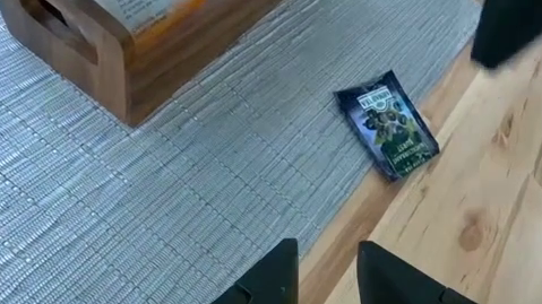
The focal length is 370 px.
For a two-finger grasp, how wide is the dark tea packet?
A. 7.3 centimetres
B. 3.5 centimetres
A.
